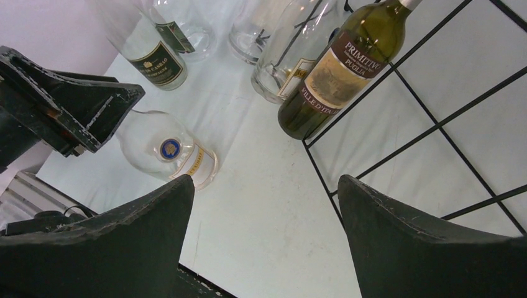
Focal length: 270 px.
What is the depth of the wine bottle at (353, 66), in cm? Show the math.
Actual size ≈ 6.6 cm
Edge pixels: (327, 47), (370, 79)
Apparent size = √((370 − 327)² + (79 − 47)²) = 54 px
Distance from the camera = focal length × actual size ÷ apparent size = 270 × 6.6 ÷ 54 = 33.0 cm
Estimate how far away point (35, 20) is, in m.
0.535
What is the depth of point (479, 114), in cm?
40.0
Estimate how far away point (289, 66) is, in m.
0.404
